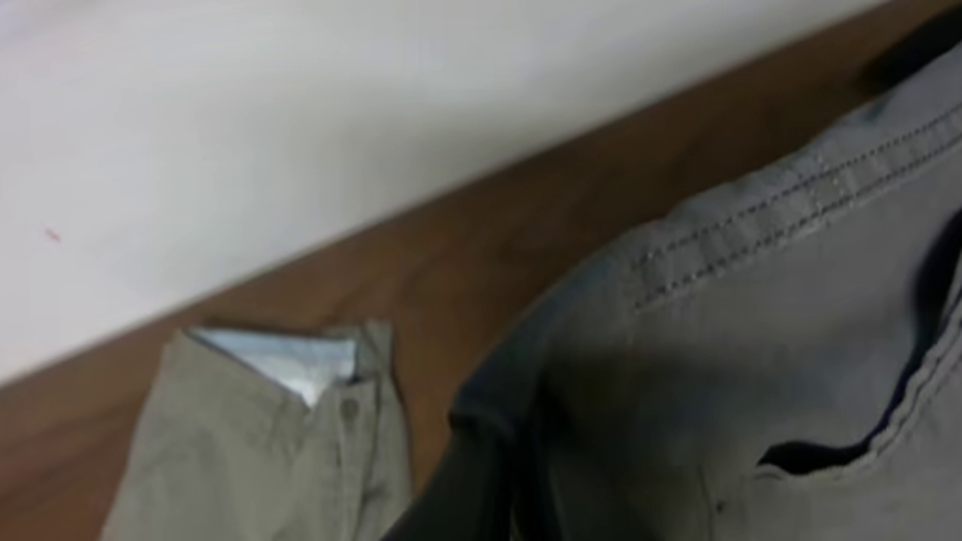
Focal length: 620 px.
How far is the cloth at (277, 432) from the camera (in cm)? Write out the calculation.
True size: about 24.5 cm
Endpoints: (137, 432), (405, 432)
Size in pixels = 405 - 137 = 268 px
Depth = focal length * true size / size in pixels = 620 * 24.5 / 268 = 56.7 cm
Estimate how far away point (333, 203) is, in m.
0.646
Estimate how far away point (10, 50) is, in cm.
40.6
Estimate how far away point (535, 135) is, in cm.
69.4
